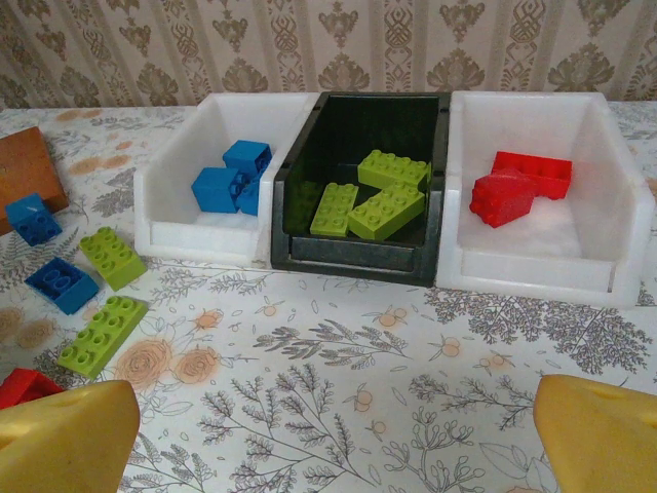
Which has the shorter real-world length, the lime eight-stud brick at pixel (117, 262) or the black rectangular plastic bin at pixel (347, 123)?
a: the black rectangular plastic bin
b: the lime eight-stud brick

b: the lime eight-stud brick

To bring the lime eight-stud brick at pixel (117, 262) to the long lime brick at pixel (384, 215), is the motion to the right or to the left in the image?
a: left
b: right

b: right

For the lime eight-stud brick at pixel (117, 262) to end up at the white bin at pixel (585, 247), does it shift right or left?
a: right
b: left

a: right

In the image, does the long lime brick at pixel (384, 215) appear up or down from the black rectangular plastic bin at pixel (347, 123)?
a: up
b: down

b: down

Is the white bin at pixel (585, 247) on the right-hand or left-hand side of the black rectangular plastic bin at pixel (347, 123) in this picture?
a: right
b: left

a: right

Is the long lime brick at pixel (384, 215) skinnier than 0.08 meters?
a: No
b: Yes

b: Yes

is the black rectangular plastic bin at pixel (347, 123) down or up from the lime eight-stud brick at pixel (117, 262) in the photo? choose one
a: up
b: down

a: up

